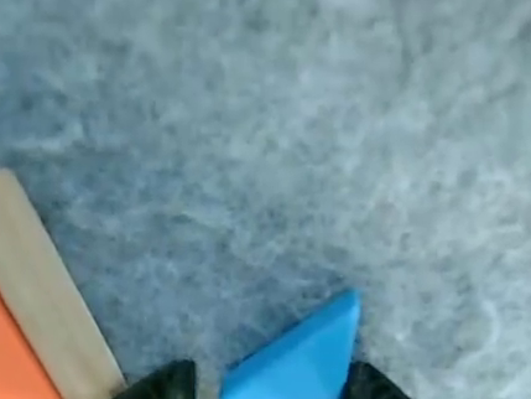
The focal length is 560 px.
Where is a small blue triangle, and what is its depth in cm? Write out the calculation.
Position in the image: (296, 374)
Edge pixels: (229, 369), (341, 391)
Size in the image = sqrt((341 - 229)^2 + (391 - 369)^2) = 114 px
Real size ≈ 2.4 cm
Depth = focal length * real size / size in the image = 560 * 2.4 / 114 = 11.8 cm
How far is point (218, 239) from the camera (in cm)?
10.5
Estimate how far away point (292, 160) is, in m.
0.097
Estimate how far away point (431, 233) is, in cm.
10.3
